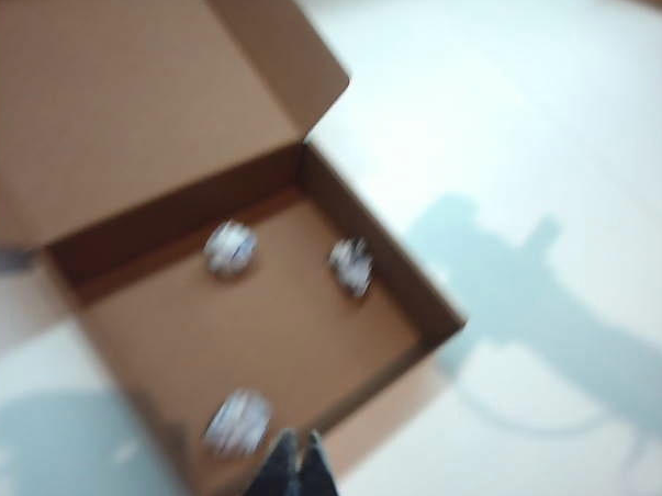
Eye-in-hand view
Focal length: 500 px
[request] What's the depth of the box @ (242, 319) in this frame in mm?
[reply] roughly 368mm
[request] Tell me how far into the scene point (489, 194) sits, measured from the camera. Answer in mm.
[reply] roughly 478mm
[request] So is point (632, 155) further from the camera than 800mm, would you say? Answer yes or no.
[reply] no
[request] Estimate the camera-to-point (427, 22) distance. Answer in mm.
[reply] roughly 579mm
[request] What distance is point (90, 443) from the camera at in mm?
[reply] roughly 314mm
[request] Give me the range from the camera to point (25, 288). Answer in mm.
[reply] roughly 347mm
